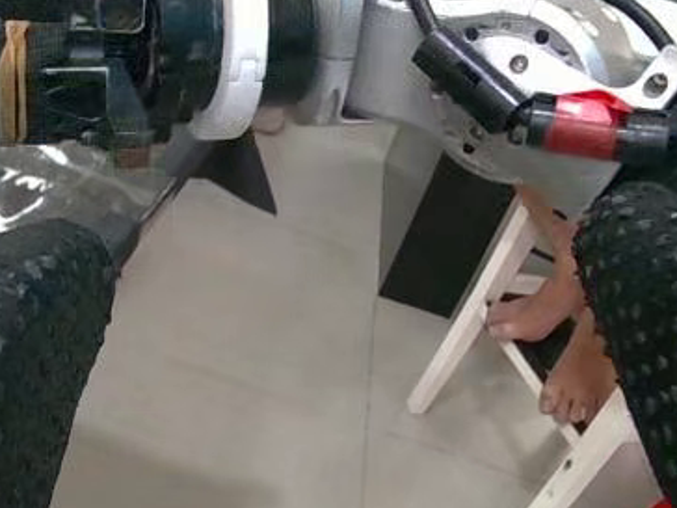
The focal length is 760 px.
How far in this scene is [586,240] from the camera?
0.106 m

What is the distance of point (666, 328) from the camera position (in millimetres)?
85

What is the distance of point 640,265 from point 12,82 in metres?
0.134

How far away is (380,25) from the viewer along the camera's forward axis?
0.206 m

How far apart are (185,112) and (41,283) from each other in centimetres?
11.8

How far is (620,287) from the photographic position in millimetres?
95

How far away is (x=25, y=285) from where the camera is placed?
0.076 meters

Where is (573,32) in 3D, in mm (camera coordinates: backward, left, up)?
(-202, -63, 60)

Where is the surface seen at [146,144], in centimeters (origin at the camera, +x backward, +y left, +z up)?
(-17.5, 4.6, 2.6)

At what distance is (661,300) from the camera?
87 mm

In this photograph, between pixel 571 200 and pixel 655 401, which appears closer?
pixel 655 401

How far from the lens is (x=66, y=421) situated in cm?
8.1

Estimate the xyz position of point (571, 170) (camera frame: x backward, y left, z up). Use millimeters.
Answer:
(-210, -64, 23)

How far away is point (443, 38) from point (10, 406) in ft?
0.485

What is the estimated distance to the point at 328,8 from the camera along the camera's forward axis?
0.669ft

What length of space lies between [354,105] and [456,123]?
3.0 centimetres

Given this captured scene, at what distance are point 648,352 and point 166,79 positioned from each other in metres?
0.127

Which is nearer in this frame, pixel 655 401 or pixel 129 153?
pixel 655 401

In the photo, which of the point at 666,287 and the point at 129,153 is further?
the point at 129,153

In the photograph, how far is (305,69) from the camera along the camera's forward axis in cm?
21.0
